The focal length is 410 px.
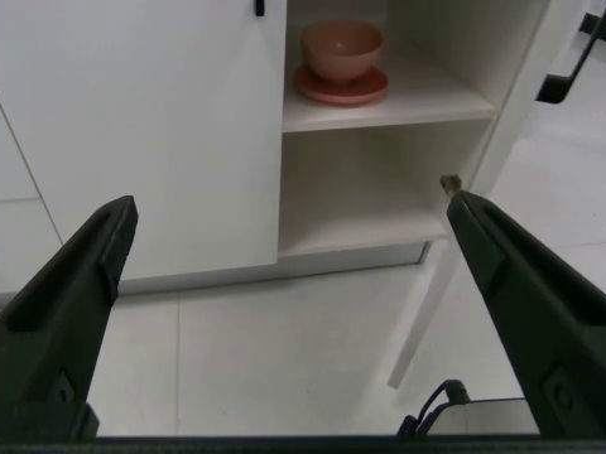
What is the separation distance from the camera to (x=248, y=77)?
0.586 m

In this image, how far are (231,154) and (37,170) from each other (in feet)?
0.980

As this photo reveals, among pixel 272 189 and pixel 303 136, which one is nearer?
pixel 272 189

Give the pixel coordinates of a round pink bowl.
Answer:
[342, 48]

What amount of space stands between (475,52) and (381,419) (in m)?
0.677

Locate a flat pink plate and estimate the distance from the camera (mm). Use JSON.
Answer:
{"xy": [341, 91], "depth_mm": 724}

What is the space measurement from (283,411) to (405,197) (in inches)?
21.43

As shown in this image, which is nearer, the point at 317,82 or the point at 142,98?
the point at 142,98

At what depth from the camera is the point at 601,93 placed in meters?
1.824

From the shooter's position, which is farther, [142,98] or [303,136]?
[303,136]

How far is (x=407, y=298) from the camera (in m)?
0.919

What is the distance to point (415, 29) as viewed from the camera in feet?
3.092

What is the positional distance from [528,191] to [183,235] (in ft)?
3.505

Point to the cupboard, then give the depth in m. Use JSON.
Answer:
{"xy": [394, 151], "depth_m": 1.085}

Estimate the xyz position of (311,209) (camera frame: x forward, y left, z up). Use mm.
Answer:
(926, -15, 38)

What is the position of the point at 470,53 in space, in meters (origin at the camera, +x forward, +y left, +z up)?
(0.776, -0.303, 0.317)

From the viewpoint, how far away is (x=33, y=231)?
0.652 meters

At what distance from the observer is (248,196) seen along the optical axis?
712 millimetres

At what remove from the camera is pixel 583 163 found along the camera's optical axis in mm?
1434

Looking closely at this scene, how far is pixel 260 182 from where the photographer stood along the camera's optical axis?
0.701m
